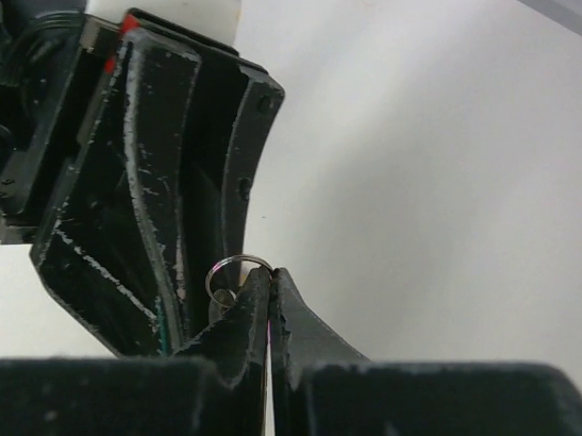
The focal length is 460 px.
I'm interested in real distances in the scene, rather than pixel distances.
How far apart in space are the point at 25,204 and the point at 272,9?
41.0 centimetres

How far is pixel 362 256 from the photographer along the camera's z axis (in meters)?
0.418

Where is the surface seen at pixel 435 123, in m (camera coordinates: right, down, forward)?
(0.139, -0.090, 0.447)

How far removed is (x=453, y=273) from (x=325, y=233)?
118 mm

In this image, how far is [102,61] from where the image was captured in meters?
0.146

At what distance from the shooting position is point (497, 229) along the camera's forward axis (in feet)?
1.364

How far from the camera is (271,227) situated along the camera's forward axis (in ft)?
1.419

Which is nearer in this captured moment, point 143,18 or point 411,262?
point 143,18

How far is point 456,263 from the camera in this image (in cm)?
41.0

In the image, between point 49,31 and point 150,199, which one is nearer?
point 150,199

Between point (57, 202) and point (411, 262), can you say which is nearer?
point (57, 202)

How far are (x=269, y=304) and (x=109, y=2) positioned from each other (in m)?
0.104

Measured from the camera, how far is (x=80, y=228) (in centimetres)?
15.8

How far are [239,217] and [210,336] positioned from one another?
0.286ft

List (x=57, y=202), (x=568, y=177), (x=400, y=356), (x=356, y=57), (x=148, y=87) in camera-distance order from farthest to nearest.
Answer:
(x=356, y=57), (x=568, y=177), (x=400, y=356), (x=57, y=202), (x=148, y=87)

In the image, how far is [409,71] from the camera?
0.465 metres

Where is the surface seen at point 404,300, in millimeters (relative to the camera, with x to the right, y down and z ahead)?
(99, 72, 405)

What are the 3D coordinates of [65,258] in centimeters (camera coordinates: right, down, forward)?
(-8.1, 1.5, 16.1)

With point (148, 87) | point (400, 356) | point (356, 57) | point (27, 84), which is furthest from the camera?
point (356, 57)

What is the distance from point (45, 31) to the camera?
181 mm

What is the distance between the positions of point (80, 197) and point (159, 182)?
32 mm

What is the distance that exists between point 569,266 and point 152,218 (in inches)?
15.20

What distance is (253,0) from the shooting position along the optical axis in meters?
0.503
